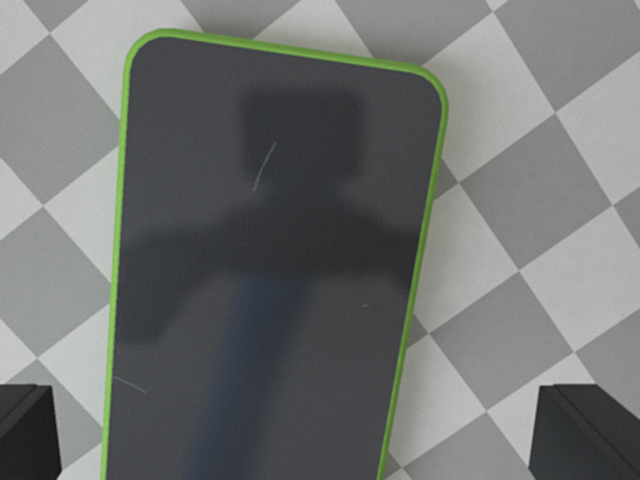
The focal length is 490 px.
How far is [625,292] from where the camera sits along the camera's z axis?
124 mm

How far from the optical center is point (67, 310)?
120 mm

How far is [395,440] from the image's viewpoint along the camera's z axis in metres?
0.130

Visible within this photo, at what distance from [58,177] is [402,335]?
0.088 meters

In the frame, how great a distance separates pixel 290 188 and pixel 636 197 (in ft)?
0.274

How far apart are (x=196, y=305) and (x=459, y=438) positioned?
3.04 inches

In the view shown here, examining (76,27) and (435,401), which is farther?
(435,401)

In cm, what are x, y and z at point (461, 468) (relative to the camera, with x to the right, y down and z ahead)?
(3.8, 6.1, 13.2)

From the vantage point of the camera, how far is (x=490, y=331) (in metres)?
0.125

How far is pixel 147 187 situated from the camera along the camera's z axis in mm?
107

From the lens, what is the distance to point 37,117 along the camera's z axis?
0.111 meters

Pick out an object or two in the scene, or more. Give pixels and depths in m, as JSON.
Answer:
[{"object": "phone", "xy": [264, 257], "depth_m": 0.110}]

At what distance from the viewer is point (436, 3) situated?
0.109m

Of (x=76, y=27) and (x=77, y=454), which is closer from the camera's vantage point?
(x=76, y=27)

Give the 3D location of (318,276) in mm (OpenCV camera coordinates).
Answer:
(0, 8, 112)

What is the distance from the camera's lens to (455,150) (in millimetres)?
115
